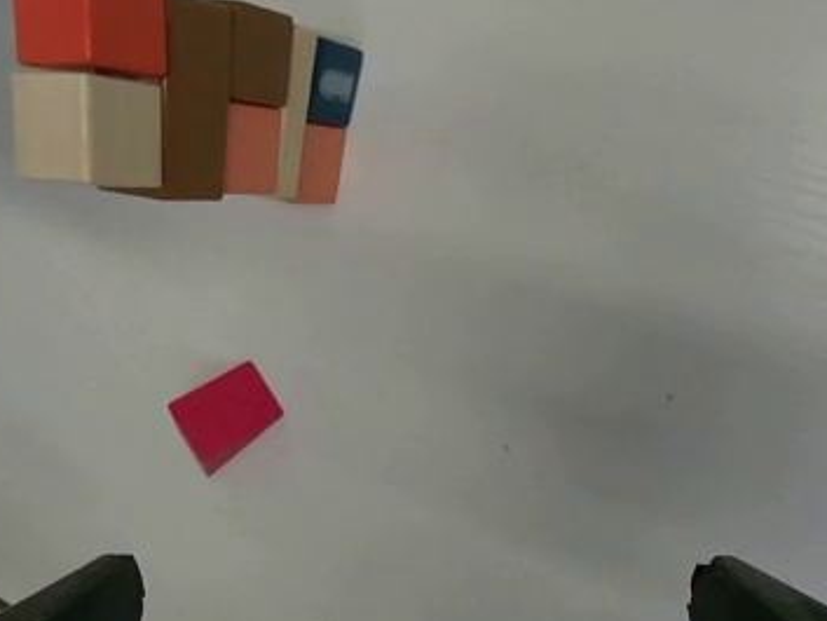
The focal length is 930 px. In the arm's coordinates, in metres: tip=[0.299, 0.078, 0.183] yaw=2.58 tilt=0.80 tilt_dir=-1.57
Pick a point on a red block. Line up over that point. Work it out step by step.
Red block: pixel (223, 415)
Where the gripper would land: (694, 398)
Gap right in the image ≈ -0.196 m
Gap up in the image ≈ -0.019 m
Image right, in the arm's axes = (cos(yaw), sin(yaw)) = (cos(2.58), sin(2.58)) = (-0.846, 0.533)
Image up, in the arm's axes = (-sin(yaw), cos(yaw)) = (-0.533, -0.846)
Move = gap right · image right + gap up · image up = -0.196 · (-0.846, 0.533) + (-0.019) · (-0.533, -0.846) = (0.176, -0.088) m
Goal = tip + move = (0.299, 0.078) + (0.176, -0.088) = (0.475, -0.010) m
Distance to move = √(0.176² + (-0.088)²) = 0.197 m
Lined up to begin with (within 0.02 m)? 0.197 ≥ 0.02, so no
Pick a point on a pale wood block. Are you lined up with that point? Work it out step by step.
Pale wood block: pixel (83, 125)
Where the gripper would land: (694, 398)
Gap right in the image ≈ -0.136 m
Gap up in the image ≈ 0.085 m
Image right, in the arm's axes = (cos(yaw), sin(yaw)) = (cos(2.58), sin(2.58)) = (-0.846, 0.533)
Image up, in the arm's axes = (-sin(yaw), cos(yaw)) = (-0.533, -0.846)
Move = gap right · image right + gap up · image up = -0.136 · (-0.846, 0.533) + 0.085 · (-0.533, -0.846) = (0.070, -0.144) m
Goal = tip + move = (0.299, 0.078) + (0.070, -0.144) = (0.369, -0.066) m
Distance to move = √(0.070² + (-0.144)²) = 0.160 m
Lined up (within 0.02 m)? 0.160 ≥ 0.02, so no
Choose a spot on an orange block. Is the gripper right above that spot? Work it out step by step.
Orange block: pixel (90, 5)
Where the gripper would land: (694, 398)
Gap right in the image ≈ -0.131 m
Gap up in the image ≈ 0.115 m
Image right, in the arm's axes = (cos(yaw), sin(yaw)) = (cos(2.58), sin(2.58)) = (-0.846, 0.533)
Image up, in the arm's axes = (-sin(yaw), cos(yaw)) = (-0.533, -0.846)
Move = gap right · image right + gap up · image up = -0.131 · (-0.846, 0.533) + 0.115 · (-0.533, -0.846) = (0.050, -0.167) m
Goal = tip + move = (0.299, 0.078) + (0.050, -0.167) = (0.349, -0.089) m
Distance to move = √(0.050² + (-0.167)²) = 0.174 m
Lined up (within 0.02 m)? 0.174 ≥ 0.02, so no
